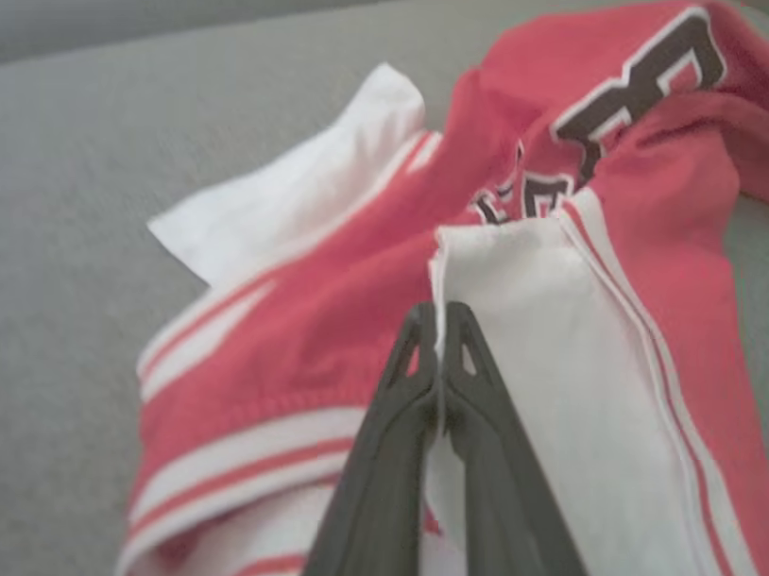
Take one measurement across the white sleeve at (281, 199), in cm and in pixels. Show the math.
Physical span ≈ 11.6 cm
Edge pixels: (186, 264), (423, 103)
Span in pixels = √((423 - 186)² + (264 - 103)²) = 287 px
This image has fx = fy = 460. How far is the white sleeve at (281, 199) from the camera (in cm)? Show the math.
Depth = focal length × physical span / span in pixels = 460 × 11.6 / 287 = 18.6 cm
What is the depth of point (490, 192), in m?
0.178
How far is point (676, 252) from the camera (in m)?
0.159
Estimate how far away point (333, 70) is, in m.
0.265
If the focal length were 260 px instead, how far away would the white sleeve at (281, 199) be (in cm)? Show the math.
Depth = focal length × physical span / span in pixels = 260 × 11.6 / 287 = 10.5 cm
